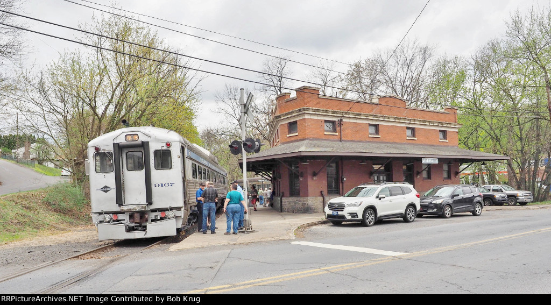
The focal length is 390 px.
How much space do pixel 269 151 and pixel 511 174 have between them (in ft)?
90.3

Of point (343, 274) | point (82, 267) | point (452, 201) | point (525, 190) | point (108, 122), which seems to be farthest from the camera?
point (525, 190)

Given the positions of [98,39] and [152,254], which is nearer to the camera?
[152,254]

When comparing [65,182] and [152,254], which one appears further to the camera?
[65,182]

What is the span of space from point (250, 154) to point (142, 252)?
1439 cm

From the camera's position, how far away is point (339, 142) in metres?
23.2

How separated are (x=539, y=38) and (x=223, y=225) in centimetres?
2672

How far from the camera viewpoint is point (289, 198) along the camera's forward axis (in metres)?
22.5

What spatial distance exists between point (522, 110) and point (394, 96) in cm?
1152

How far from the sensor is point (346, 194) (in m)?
16.6

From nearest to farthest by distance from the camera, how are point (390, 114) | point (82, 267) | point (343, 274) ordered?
point (343, 274)
point (82, 267)
point (390, 114)

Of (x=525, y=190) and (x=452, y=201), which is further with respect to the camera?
(x=525, y=190)

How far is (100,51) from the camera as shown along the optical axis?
20.9 meters

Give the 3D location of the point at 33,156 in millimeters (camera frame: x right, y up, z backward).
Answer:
(-36190, -644, -58906)

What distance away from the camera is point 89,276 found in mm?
7152

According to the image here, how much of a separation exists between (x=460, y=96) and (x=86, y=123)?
31.6m

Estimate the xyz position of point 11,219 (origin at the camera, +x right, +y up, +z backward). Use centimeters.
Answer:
(-1021, -258, -1523)

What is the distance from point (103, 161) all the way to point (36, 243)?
3.88m

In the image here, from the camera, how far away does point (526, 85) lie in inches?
1194

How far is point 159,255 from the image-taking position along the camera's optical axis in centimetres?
935

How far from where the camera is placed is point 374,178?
2467 cm

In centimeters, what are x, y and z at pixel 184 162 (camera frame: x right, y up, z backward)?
(-286, -31, -1243)

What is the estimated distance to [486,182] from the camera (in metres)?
53.9
